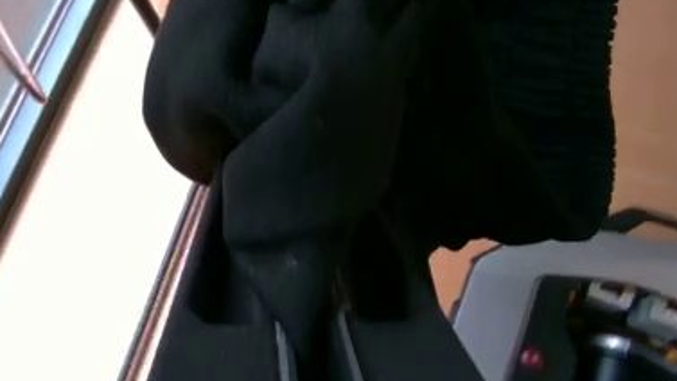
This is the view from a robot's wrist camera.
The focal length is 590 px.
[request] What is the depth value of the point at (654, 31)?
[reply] About 1417 millimetres.
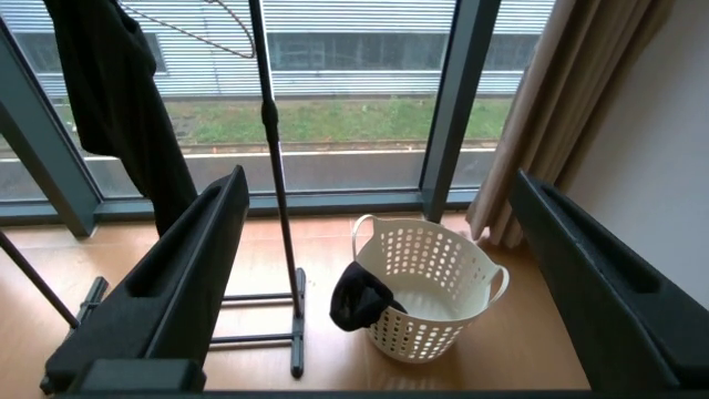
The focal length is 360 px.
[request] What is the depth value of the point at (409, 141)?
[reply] About 1641 millimetres.
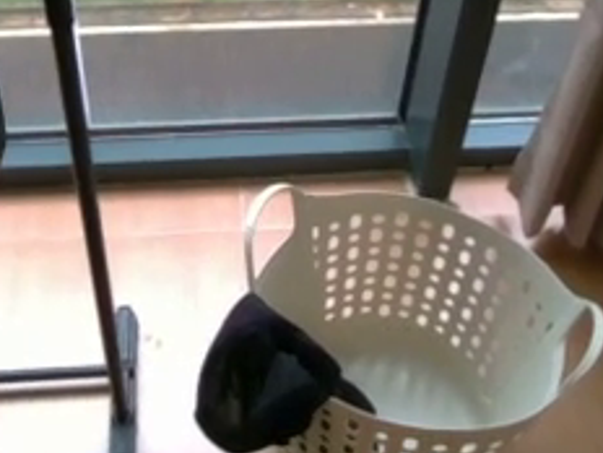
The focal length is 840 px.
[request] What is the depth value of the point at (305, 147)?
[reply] About 1678 millimetres.
